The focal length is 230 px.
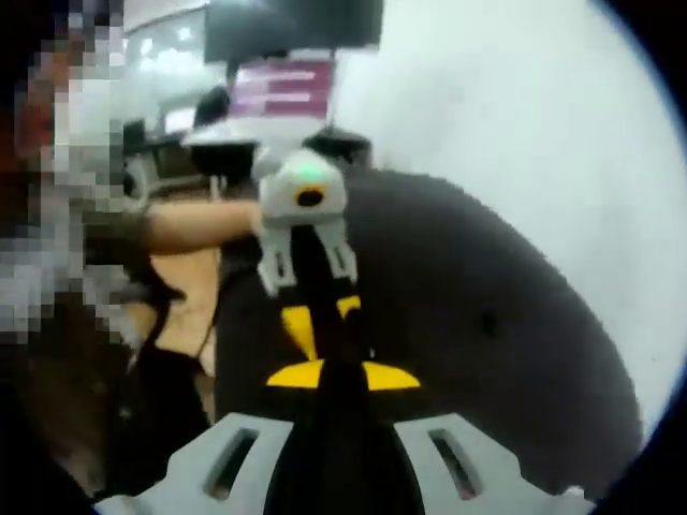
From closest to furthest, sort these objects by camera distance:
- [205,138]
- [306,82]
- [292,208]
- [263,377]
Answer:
[263,377] → [292,208] → [205,138] → [306,82]

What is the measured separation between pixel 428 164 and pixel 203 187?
94.09 inches

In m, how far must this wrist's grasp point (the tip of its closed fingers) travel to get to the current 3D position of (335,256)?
0.10

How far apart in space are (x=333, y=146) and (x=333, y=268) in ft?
3.81

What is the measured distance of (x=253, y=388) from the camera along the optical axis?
0.483 feet

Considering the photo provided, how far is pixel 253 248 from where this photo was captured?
0.28 meters

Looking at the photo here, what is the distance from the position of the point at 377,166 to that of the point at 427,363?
1214 mm

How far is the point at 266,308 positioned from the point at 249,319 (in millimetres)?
21

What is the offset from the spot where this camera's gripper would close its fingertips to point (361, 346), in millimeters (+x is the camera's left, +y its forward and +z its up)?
(-2, 50, -17)

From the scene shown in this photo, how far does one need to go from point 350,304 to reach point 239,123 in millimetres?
684

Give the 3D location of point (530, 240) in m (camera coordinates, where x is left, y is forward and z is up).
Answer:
(-0.519, 0.477, 0.050)

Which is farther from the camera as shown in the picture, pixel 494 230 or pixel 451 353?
pixel 494 230

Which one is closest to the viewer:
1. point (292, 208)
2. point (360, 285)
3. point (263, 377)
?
point (263, 377)

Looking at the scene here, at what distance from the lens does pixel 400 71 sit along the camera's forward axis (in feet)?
2.69

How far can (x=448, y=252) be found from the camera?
0.34 m

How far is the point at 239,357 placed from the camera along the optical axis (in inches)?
6.52

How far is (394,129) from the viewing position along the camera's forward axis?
100.3cm

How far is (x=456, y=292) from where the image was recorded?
27.1cm

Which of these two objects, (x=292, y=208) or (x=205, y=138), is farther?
(x=205, y=138)

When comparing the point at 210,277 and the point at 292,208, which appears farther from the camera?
the point at 210,277

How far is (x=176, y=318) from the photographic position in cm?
93.1

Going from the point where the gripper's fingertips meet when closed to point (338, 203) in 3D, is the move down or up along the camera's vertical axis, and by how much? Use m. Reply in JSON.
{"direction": "up", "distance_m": 0.106}

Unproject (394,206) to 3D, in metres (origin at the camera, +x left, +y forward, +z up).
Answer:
(-0.102, 0.452, 0.108)

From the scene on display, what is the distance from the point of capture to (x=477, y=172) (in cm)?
62.7

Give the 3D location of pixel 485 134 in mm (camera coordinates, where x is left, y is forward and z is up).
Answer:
(-454, 549, 401)

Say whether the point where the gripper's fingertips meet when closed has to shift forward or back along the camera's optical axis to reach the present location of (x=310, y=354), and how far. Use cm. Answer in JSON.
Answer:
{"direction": "forward", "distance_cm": 3.7}

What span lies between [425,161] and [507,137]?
41.2 centimetres
